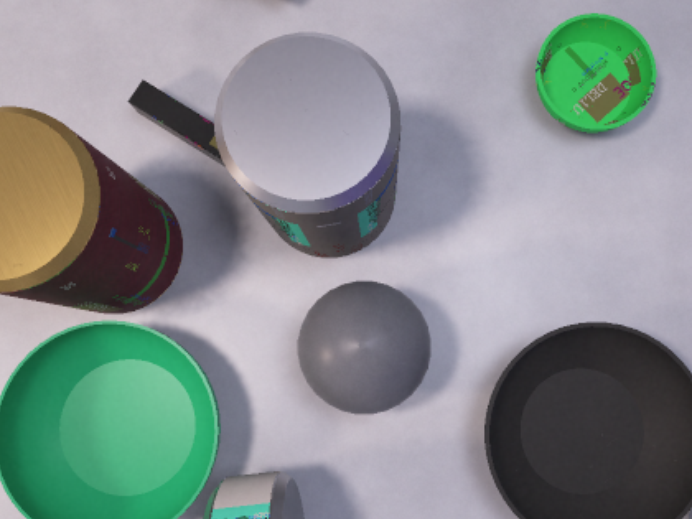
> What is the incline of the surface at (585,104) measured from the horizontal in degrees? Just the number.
0
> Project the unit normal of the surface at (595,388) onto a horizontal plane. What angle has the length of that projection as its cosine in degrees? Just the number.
90
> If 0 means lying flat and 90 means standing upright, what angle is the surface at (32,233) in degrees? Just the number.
0
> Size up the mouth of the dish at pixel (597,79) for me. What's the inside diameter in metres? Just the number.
0.06
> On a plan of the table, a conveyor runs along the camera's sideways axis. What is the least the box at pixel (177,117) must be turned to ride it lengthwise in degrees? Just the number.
32
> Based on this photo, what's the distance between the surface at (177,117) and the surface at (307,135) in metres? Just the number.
0.13
